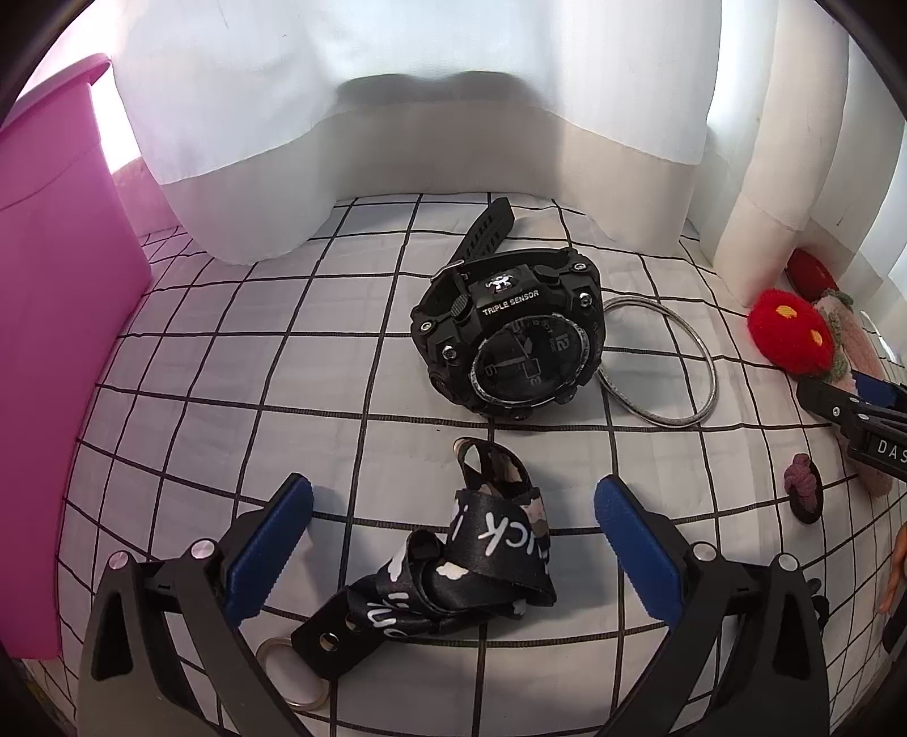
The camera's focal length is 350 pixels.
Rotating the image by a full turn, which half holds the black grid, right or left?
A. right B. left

B.

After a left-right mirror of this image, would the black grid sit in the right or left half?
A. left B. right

B.

